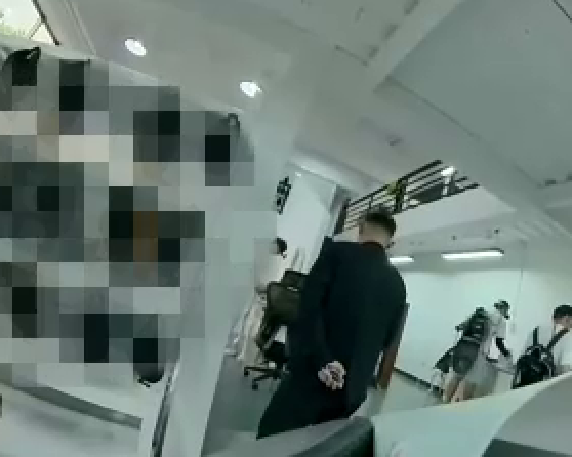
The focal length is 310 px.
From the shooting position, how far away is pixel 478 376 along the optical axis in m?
2.989

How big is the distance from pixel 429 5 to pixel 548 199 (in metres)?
2.129

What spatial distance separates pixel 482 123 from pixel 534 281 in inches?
99.10

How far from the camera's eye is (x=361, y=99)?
2.112m

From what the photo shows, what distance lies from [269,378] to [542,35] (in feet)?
11.466

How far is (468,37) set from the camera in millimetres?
1498

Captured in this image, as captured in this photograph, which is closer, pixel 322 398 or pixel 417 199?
pixel 322 398

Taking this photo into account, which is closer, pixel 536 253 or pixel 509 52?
pixel 509 52

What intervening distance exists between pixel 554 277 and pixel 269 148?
367.4 cm

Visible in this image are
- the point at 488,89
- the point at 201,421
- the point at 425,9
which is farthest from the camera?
the point at 488,89

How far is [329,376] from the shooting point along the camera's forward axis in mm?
1130

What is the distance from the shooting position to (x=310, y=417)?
1.169m

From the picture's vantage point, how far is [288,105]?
1.936 metres

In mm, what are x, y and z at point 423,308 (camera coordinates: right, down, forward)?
(2419, 1412, 5009)

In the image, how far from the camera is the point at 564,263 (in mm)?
2813

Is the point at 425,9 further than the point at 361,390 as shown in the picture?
Yes

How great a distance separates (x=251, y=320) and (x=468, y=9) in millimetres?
3505

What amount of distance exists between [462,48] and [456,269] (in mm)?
3960

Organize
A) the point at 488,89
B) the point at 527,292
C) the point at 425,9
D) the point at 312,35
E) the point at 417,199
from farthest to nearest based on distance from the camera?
1. the point at 417,199
2. the point at 527,292
3. the point at 312,35
4. the point at 488,89
5. the point at 425,9

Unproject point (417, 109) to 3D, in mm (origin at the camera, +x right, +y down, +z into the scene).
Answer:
(946, -927, 2157)

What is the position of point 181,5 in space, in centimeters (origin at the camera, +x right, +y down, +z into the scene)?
(-73.0, -144.8, 186.8)

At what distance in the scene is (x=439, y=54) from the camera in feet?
5.626

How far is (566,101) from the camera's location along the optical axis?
1.456m
